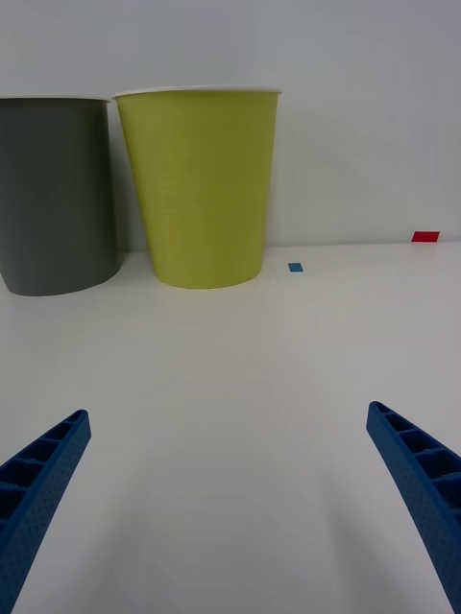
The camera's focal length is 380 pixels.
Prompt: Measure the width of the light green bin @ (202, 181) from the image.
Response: Just about 17.2 centimetres.

